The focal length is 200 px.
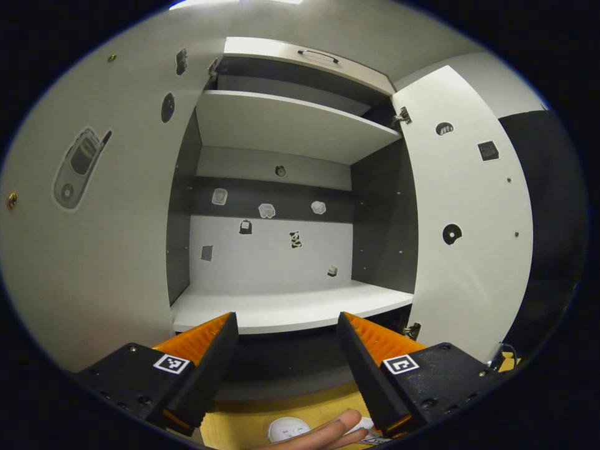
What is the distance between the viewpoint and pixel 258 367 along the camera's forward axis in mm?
323

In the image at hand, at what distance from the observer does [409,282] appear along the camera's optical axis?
1.265 ft

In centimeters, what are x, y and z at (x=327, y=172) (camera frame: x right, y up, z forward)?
(8.5, 18.4, 59.2)

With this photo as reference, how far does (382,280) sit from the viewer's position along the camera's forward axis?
0.48 metres

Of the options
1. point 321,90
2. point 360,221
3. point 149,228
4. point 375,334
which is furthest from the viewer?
point 360,221

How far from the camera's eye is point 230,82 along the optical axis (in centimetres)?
37.7

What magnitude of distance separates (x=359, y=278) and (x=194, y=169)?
576mm

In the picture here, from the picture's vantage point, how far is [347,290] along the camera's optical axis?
1.529ft

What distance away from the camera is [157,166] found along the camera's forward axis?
0.16 metres

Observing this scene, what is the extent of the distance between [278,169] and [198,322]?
468mm

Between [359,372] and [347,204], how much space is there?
0.57 meters

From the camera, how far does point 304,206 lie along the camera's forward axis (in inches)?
22.07

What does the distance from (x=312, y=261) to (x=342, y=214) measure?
18.6cm

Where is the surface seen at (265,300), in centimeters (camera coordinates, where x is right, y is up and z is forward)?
(-6.7, -17.4, 37.3)

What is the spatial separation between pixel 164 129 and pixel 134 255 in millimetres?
147

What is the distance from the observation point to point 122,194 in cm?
10.0

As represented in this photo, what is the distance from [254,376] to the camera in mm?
288

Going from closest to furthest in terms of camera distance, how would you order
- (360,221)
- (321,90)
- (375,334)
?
(375,334) → (321,90) → (360,221)

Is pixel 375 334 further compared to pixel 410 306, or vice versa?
pixel 410 306

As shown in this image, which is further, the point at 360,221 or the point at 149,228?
the point at 360,221

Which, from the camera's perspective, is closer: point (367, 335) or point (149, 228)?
point (367, 335)

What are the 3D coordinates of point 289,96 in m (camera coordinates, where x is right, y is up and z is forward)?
(-0.023, 0.420, 0.464)

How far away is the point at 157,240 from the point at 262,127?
0.37 meters
